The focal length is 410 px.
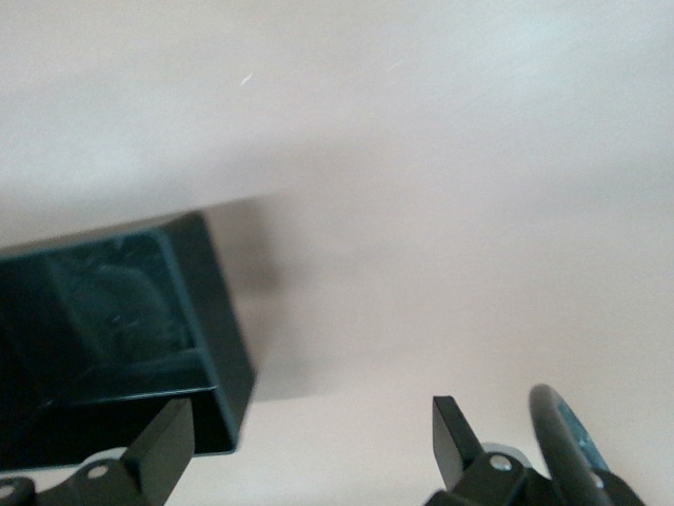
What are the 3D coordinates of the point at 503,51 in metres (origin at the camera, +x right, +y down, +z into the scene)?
(0.144, -0.178, 0.353)

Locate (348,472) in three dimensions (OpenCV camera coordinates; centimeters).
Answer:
(1.1, 29.0, 53.9)

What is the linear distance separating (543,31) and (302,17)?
0.21m

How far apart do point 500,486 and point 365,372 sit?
0.40 meters

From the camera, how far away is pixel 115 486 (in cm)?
9.7

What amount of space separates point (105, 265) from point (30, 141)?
5.84 inches

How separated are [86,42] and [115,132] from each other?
0.08m

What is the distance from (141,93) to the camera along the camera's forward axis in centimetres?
39.7

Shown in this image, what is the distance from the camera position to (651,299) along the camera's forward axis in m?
0.42

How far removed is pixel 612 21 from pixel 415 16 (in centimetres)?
16.3

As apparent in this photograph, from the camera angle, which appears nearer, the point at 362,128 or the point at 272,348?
the point at 362,128

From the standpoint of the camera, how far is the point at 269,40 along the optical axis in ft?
1.21

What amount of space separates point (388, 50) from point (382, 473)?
1.646ft

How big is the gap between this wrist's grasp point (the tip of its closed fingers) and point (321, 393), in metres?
0.35

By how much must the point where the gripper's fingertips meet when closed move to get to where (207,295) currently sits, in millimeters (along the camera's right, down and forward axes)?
(-117, -20, 232)

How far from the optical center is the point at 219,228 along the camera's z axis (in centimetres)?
43.7

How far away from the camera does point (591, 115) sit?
0.36 metres

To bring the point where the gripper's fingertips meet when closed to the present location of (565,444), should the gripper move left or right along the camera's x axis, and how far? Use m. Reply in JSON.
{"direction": "right", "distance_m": 0.071}

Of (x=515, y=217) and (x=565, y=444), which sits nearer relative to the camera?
(x=565, y=444)

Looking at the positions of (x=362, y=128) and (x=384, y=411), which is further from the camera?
(x=384, y=411)

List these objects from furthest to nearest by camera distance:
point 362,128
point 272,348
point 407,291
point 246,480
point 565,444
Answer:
1. point 246,480
2. point 272,348
3. point 407,291
4. point 362,128
5. point 565,444

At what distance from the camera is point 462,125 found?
378 mm

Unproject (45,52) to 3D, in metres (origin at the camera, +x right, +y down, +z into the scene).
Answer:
(-0.285, -0.196, 0.392)

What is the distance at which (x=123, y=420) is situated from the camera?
0.45 metres

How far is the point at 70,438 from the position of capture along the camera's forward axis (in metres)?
0.44

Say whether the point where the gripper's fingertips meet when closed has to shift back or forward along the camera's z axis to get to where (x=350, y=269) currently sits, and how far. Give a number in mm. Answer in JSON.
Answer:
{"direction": "forward", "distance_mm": 275}

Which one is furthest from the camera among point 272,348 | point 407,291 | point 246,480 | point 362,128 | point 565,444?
point 246,480
